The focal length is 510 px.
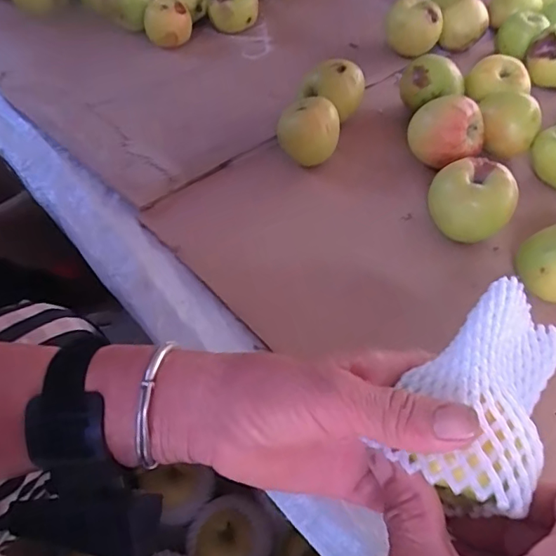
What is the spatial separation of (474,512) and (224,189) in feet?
1.133

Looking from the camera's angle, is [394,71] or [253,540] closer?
[253,540]

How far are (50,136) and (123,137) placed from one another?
0.080 meters

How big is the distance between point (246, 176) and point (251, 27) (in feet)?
0.993

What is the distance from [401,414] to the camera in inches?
8.22

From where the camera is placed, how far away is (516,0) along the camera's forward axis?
0.657m

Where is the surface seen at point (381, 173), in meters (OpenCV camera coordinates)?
(0.101, -0.102, 0.504)

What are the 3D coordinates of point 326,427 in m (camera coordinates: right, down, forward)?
(0.020, 0.063, 0.215)

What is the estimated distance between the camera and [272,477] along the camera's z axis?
9.94 inches

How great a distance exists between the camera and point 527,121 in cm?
47.9

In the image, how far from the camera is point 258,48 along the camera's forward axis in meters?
0.652

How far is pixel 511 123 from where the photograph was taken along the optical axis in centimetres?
48.0

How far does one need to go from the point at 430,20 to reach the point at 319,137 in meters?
0.265

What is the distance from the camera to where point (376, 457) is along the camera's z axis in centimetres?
23.4

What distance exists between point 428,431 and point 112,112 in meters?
0.478

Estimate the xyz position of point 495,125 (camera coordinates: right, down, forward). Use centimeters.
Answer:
(20.5, -14.4, 48.3)

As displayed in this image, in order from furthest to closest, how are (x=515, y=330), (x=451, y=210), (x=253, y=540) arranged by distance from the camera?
(x=253, y=540) > (x=451, y=210) > (x=515, y=330)

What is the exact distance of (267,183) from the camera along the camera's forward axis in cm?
49.2

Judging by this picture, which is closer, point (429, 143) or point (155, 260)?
point (155, 260)

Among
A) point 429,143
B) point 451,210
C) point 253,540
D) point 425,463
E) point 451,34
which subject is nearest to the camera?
point 425,463

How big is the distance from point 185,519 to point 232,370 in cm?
37.4

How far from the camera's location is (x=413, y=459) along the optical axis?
8.73 inches

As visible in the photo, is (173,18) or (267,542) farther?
(173,18)
